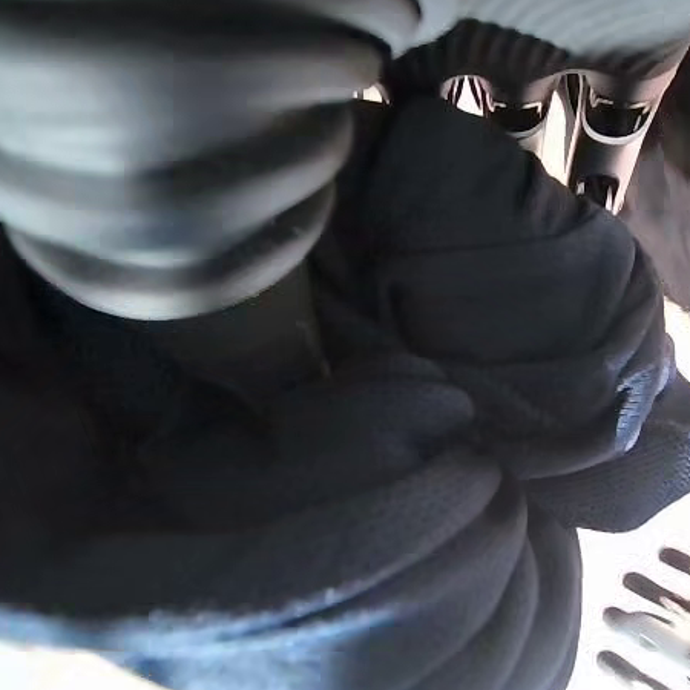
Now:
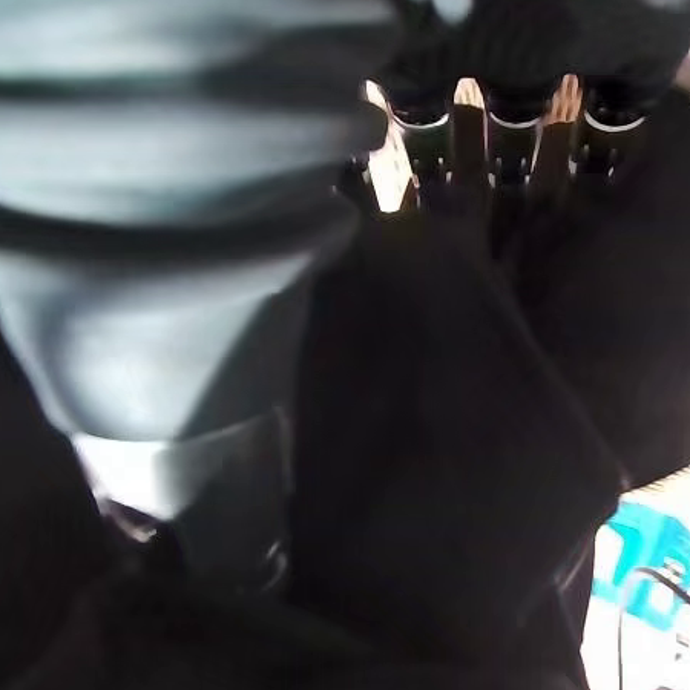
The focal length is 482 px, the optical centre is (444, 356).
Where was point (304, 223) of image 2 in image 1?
on the gripper
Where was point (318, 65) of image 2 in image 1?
on the gripper
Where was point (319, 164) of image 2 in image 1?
on the gripper
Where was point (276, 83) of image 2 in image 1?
on the gripper
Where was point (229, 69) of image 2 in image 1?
on the gripper
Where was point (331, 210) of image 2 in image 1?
on the gripper
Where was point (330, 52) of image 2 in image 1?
on the gripper
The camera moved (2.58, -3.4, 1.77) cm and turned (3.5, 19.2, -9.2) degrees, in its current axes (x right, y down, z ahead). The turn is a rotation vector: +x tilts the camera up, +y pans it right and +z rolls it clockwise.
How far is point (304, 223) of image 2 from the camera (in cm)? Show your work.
Same point in image 1: it moves with the camera, so can't triangulate
Depth ≈ 5.9 cm
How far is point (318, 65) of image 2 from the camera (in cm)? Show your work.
Same point in image 1: it moves with the camera, so can't triangulate
Depth ≈ 5.0 cm
